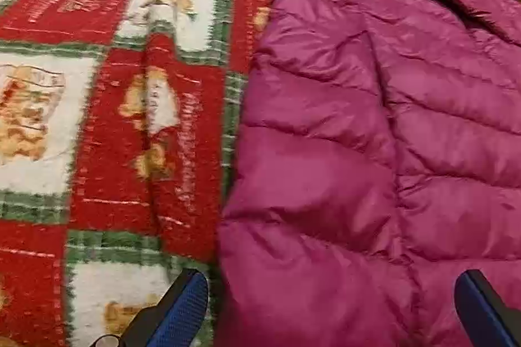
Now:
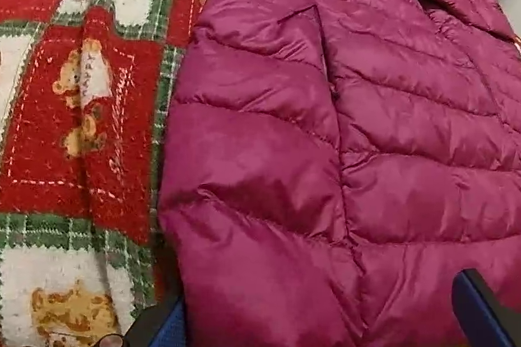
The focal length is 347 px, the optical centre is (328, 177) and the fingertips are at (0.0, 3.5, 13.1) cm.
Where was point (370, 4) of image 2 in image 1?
[417, 27]
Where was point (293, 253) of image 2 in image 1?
[353, 271]
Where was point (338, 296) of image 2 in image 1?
[393, 311]
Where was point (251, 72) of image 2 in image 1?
[312, 99]
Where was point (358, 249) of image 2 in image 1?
[414, 266]
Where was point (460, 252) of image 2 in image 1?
[505, 269]
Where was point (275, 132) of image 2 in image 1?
[338, 158]
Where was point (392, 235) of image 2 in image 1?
[444, 254]
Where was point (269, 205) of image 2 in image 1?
[332, 227]
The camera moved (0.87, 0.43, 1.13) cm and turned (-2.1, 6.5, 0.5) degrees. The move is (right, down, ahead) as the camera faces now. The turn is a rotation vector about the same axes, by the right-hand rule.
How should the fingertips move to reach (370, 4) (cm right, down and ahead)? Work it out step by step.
In image 1: (417, 27)
Lens distortion: too large to triangulate
Depth ≈ 25.4 cm
Right of the camera ≈ 3.4 cm
Down from the camera ≈ -14.0 cm
Offset = (right, down, depth) - fingertips = (3.4, -14.0, 25.4) - (0.0, 3.5, 13.1) = (3.4, -17.5, 12.3) cm
Between the fingers? no
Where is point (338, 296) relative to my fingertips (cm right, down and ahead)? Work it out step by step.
In image 1: (393, 311)
Lens distortion: too large to triangulate
Depth ≈ 11.8 cm
Right of the camera ≈ 0.3 cm
Down from the camera ≈ 4.2 cm
Offset = (right, down, depth) - fingertips = (0.3, 4.2, 11.8) - (0.0, 3.5, 13.1) = (0.3, 0.7, -1.3) cm
Between the fingers? yes
